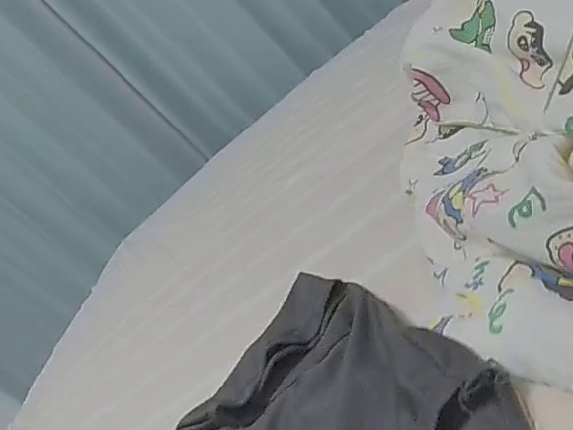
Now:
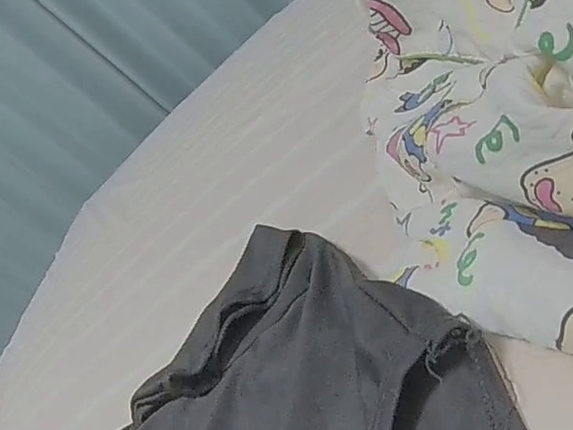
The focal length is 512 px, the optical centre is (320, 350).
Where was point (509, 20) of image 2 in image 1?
[539, 98]
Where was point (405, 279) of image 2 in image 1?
[441, 327]
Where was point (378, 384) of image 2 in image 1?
[416, 417]
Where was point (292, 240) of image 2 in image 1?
[335, 289]
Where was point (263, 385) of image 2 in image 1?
[305, 418]
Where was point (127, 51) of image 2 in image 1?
[172, 96]
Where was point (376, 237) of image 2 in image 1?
[414, 288]
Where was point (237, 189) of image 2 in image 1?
[280, 236]
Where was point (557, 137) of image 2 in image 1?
out of view
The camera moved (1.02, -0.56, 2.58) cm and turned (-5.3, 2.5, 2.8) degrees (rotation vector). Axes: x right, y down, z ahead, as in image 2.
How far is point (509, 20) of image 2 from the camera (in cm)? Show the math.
In image 1: (539, 98)
Lens distortion: too large to triangulate
Estimated depth: about 22.1 cm
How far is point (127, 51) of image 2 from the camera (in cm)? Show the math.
In image 1: (172, 96)
Lens distortion: too large to triangulate
Estimated depth: about 137.3 cm
